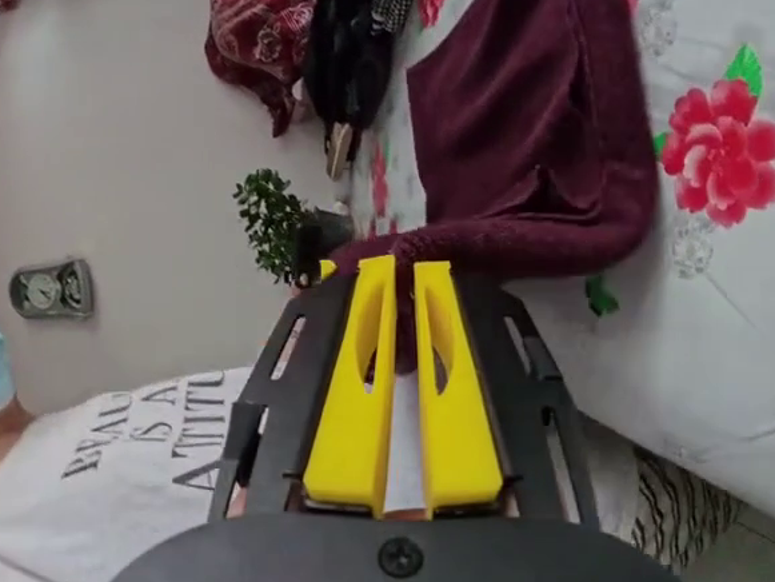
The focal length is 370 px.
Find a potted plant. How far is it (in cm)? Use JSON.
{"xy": [290, 239], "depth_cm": 139.5}
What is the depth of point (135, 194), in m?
1.629
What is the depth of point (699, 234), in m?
0.177
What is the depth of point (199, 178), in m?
1.701
